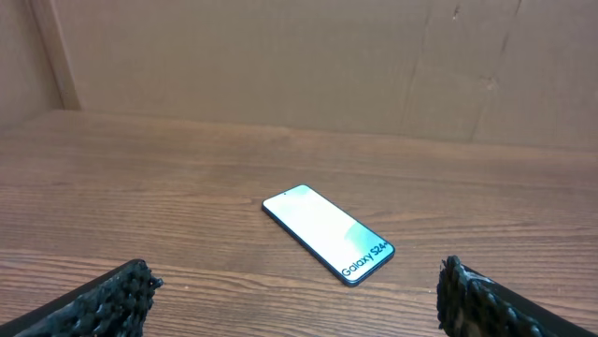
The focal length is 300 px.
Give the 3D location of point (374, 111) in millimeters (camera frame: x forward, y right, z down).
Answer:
(603, 147, -113)

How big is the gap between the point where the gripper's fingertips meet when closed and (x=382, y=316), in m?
0.212

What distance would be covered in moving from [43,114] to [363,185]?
2.155ft

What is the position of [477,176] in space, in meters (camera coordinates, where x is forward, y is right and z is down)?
(0.494, 0.292, 0.012)

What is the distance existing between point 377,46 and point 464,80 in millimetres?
178

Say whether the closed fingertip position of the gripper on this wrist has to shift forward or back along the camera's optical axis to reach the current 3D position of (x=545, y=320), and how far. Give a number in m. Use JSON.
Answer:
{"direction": "back", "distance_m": 0.034}

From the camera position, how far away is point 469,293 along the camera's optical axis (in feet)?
0.269

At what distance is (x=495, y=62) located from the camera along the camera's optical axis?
0.544 meters

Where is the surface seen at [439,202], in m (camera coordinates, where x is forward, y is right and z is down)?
(0.423, 0.195, 0.047)

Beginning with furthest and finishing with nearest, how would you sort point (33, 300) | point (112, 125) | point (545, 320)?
1. point (112, 125)
2. point (33, 300)
3. point (545, 320)

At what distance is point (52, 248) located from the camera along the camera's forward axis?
0.314 metres

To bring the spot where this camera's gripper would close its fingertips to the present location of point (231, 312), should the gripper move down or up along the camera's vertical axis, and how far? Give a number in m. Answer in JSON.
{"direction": "down", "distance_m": 0.092}

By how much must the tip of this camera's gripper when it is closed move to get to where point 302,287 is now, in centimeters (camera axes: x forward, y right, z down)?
(19.6, 0.3, 8.0)

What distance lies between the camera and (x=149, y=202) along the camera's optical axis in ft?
1.276

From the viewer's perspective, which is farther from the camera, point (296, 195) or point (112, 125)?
point (112, 125)

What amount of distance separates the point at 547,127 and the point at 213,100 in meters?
0.667

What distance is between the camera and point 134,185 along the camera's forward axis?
0.420 metres

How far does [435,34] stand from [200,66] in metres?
0.434

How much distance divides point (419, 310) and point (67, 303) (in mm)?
283

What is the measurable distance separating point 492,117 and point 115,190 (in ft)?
2.197

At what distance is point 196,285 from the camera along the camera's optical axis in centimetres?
28.7

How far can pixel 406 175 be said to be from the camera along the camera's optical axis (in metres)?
0.485

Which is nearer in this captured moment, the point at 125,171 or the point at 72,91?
the point at 125,171

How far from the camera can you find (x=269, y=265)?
0.313 meters

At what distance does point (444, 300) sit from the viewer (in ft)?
0.317

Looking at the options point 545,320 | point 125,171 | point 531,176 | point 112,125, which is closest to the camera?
point 545,320

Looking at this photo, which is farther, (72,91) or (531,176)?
(72,91)
